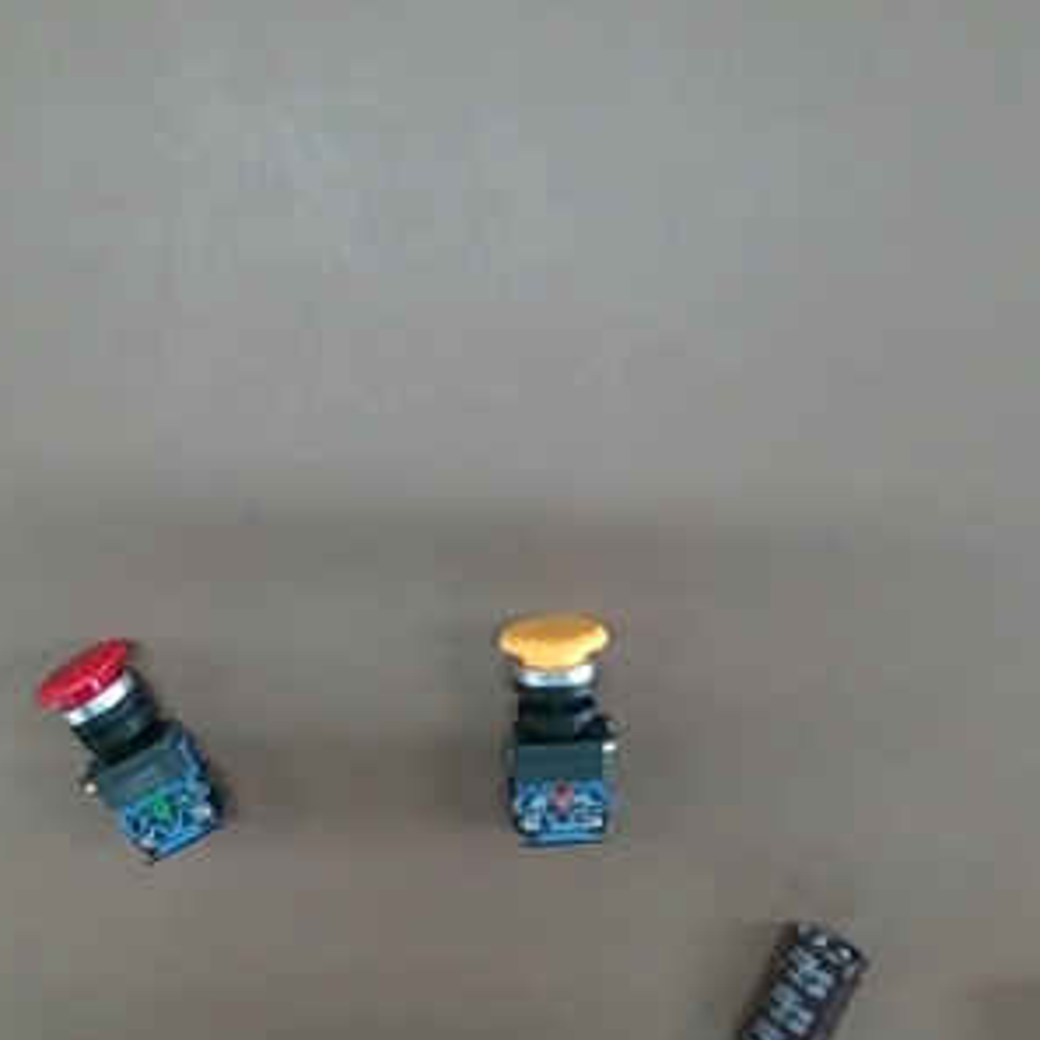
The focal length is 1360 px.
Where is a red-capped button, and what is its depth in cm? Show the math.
Pixel: (103, 663)
Edge pixels: (39, 706), (130, 646)
Span in pixels = sqrt((130 - 39)**2 + (706 - 646)**2) = 109 px
Actual span ~ 3.9 cm
Depth = focal length * actual span / span in pixels = 1360 * 3.9 / 109 = 48.7 cm
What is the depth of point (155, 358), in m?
0.49
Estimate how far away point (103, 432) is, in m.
0.50
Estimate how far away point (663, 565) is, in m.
0.50
